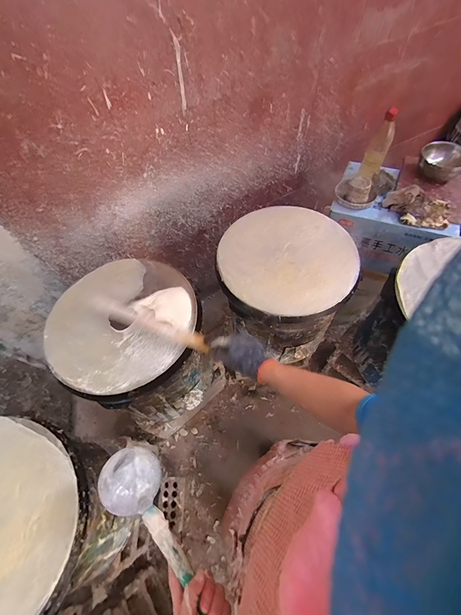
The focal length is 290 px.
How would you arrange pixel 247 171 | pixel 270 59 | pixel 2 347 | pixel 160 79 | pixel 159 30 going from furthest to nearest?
pixel 2 347
pixel 247 171
pixel 270 59
pixel 160 79
pixel 159 30

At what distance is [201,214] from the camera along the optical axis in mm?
1220

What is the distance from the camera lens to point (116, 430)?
4.886 feet

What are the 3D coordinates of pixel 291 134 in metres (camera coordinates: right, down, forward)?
(0.243, -0.693, 1.162)

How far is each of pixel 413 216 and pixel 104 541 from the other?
4.027ft

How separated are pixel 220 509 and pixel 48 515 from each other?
87.1cm

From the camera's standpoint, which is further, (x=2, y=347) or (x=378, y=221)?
(x=2, y=347)

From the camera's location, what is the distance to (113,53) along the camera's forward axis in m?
0.68

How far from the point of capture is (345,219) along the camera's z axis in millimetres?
992

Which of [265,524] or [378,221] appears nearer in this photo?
[265,524]

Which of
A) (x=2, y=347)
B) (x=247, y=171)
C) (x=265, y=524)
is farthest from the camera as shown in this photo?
(x=2, y=347)

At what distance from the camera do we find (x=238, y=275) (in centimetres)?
78.6

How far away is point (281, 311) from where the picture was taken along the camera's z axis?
2.380ft

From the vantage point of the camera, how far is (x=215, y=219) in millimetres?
1294

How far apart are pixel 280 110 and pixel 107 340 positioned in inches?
38.71

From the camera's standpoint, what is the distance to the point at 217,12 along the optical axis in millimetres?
734

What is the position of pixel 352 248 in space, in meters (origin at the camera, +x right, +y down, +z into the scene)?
(0.342, -0.165, 0.817)

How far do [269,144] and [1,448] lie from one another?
123.9cm

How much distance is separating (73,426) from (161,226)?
3.558ft

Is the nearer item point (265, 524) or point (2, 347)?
point (265, 524)

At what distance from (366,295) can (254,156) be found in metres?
0.84

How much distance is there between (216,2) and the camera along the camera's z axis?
2.355ft

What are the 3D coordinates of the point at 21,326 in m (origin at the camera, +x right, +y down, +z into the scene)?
(-0.849, 0.076, 1.185)
